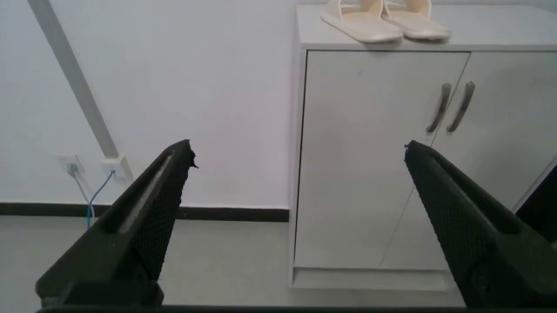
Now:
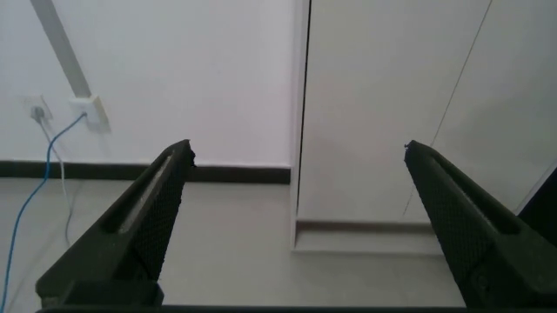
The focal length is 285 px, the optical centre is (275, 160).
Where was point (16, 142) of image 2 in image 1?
[52, 188]
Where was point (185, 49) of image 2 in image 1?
[201, 125]
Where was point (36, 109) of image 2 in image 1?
[72, 166]
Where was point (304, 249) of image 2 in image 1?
[301, 286]
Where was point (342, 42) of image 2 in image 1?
[329, 169]
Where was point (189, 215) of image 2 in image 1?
[203, 251]
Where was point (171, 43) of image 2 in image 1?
[189, 121]
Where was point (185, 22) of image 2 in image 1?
[201, 106]
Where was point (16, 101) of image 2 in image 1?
[55, 160]
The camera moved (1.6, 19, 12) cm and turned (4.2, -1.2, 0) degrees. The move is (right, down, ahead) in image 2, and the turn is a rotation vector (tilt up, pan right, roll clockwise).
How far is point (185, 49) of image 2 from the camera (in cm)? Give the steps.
In image 1: (201, 125)
Lens distortion: small
With the camera's turn undone = (201, 125) rotated by (-4.2, 1.2, 0) degrees = (208, 146)
Shift in y = 146 − 49 = 97 px
Pixels from centre = 146 − 160 = -14 px
Depth = (focal length × move down − pixels from centre × move ahead) / shift = (285 × 19 − (-14) × 12) / 97 = (5415 − (-168)) / 97 = 5583 / 97 = 57.6 cm
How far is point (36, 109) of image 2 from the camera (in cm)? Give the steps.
In image 1: (72, 166)
Lens distortion: small
With the camera's turn undone = (72, 166) rotated by (-4.2, 1.2, 0) degrees = (80, 187)
Shift in y = 187 − 109 = 78 px
Pixels from centre = 187 − 160 = 27 px
Depth = (focal length × move down − pixels from centre × move ahead) / shift = (285 × 19 − 27 × 12) / 78 = (5415 − 324) / 78 = 5091 / 78 = 65.3 cm
